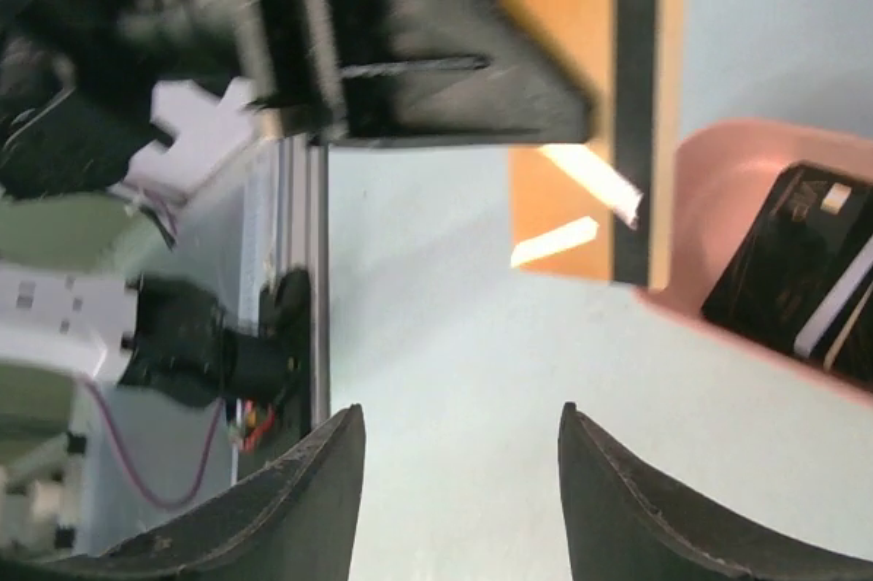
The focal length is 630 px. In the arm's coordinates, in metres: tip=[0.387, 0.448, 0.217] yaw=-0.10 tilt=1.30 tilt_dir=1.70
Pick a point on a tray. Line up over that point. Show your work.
Tray: at (733, 156)
Where the gripper would land: (743, 491)
Gap right in the image ≈ 0.025 m
Gap up in the image ≈ 0.167 m
Image right, in the arm's axes = (cos(yaw), sin(yaw)) = (cos(-0.10), sin(-0.10)) = (0.995, -0.100)
Image up, in the arm's axes = (-sin(yaw), cos(yaw)) = (0.100, 0.995)
Move = gap right × image right + gap up × image up = 0.025 × (0.995, -0.100) + 0.167 × (0.100, 0.995) = (0.042, 0.164) m
Goal = tip + move = (0.387, 0.448) + (0.042, 0.164) = (0.429, 0.612) m
Distance to move = √(0.042² + 0.164²) = 0.169 m
Lined up to begin with (within 0.02 m)? 0.169 ≥ 0.02, so no
